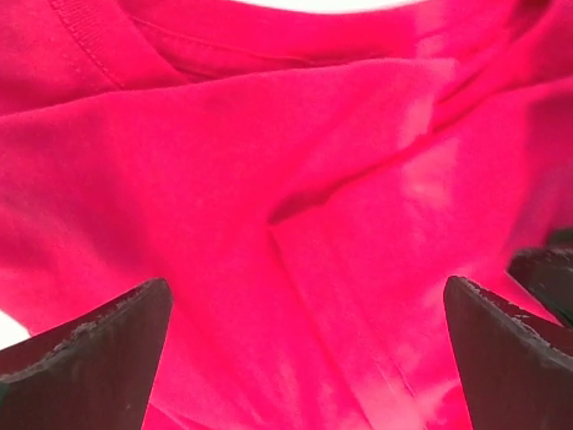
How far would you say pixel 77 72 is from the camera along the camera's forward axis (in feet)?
0.497

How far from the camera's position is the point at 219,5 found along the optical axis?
166 mm

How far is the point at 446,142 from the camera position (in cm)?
18.7

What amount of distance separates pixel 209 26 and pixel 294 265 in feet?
0.285

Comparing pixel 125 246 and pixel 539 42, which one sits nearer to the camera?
pixel 125 246

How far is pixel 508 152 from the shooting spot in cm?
19.6

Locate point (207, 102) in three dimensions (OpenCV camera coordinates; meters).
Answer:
(-0.026, -0.037, 0.159)

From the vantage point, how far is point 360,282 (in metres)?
0.182

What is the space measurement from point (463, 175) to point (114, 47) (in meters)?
0.136

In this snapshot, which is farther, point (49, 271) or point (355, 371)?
point (355, 371)

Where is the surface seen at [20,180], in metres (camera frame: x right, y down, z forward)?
(-0.081, -0.010, 0.149)

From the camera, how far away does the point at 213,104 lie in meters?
0.159

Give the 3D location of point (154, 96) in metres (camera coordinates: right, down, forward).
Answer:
(-0.042, -0.038, 0.156)

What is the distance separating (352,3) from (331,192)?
71mm

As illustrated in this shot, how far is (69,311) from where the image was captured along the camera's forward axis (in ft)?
0.516

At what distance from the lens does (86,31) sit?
0.150 m

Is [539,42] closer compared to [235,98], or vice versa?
[235,98]

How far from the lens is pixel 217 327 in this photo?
0.169 metres

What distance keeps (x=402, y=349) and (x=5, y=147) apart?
0.507 feet

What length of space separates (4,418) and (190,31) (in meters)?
0.129

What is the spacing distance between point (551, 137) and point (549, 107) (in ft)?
0.043
